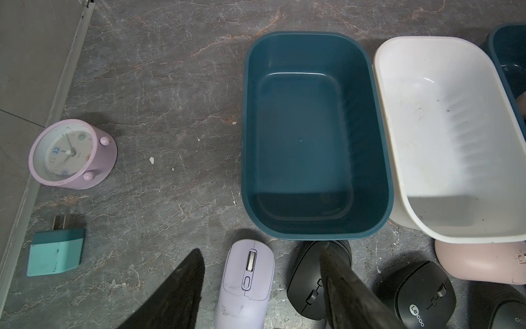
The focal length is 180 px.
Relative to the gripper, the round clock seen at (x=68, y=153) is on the left.
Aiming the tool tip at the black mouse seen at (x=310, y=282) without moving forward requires 54 millimetres to the right and 125 millimetres down.
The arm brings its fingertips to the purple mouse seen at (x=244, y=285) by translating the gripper 19 millimetres to the left, 118 millimetres down and 57 millimetres forward.
